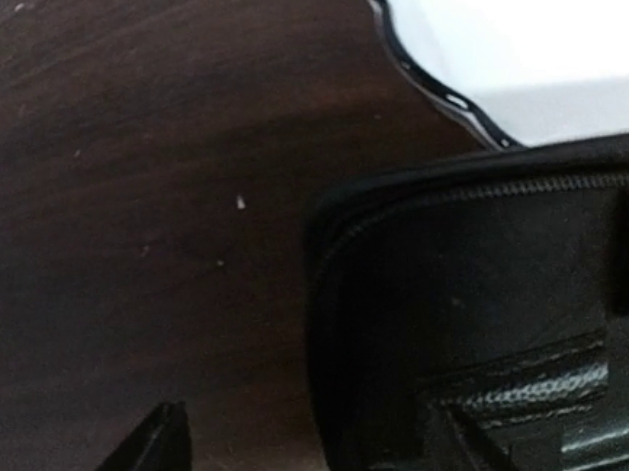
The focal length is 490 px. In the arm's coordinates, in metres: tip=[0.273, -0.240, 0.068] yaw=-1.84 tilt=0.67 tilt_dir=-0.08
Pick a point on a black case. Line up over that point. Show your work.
Black case: at (530, 329)
Where the gripper would land: (325, 397)
Error right in the image ≈ 0.054 m
Error up in the image ≈ 0.019 m
Image right, in the arm's axes = (cos(yaw), sin(yaw)) = (cos(-1.84), sin(-1.84)) = (-0.266, -0.964)
Image up, in the arm's axes = (-sin(yaw), cos(yaw)) = (0.964, -0.266)
Move = error right · image right + error up · image up = 0.054 · (-0.266, -0.964) + 0.019 · (0.964, -0.266) = (0.004, -0.057) m
Target = tip + move = (0.273, -0.240) + (0.004, -0.057) = (0.277, -0.297) m
Length of the move = √(0.004² + (-0.057)²) = 0.057 m
Lined up already (within 0.02 m)? 0.057 ≥ 0.02, so no
